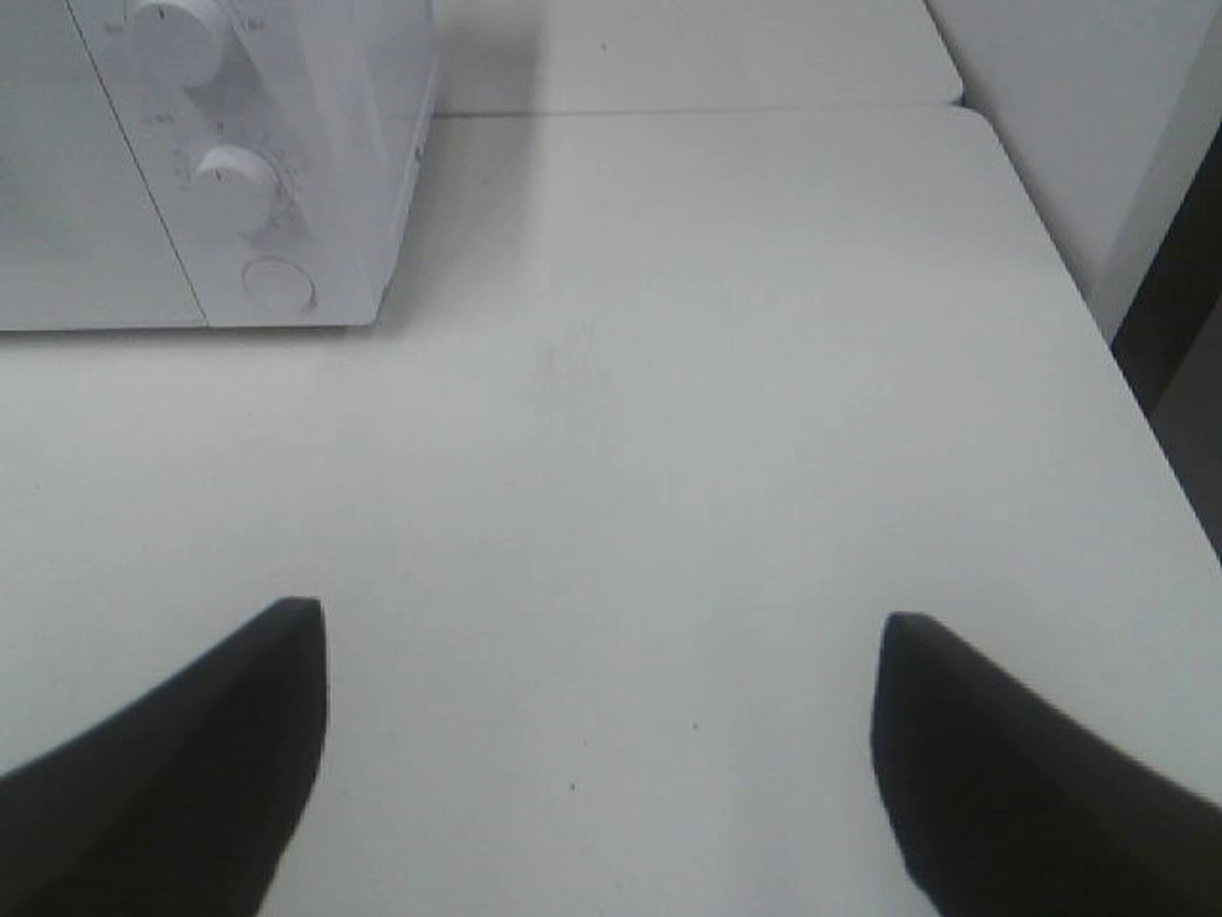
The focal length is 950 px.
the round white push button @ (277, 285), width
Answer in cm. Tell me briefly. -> 3.6 centimetres, roughly.
